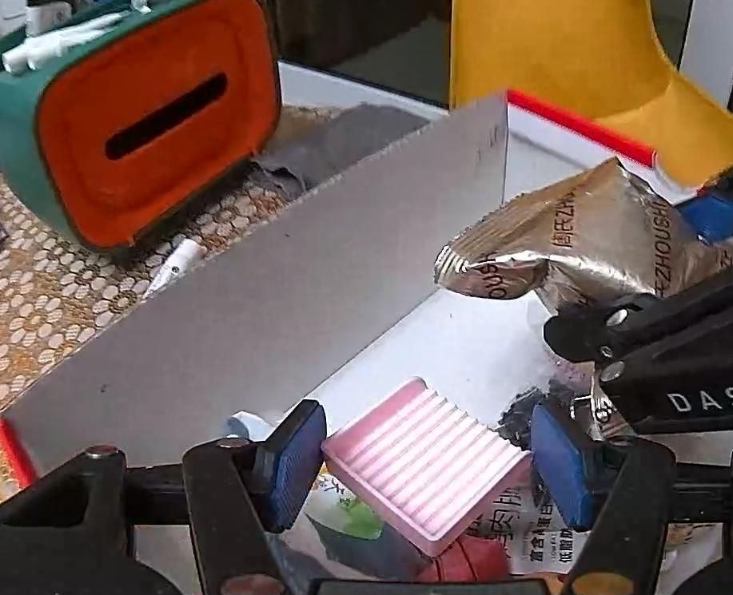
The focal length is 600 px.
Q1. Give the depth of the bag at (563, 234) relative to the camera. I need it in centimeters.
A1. 17.9 cm.

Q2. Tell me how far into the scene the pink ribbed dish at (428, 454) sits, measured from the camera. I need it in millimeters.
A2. 149 mm.

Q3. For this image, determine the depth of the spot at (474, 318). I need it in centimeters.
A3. 32.6 cm.

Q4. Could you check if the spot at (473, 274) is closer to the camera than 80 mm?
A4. No.

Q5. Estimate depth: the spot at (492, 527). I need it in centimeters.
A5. 22.7 cm.

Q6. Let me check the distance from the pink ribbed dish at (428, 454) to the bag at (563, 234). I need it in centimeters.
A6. 8.1 cm.

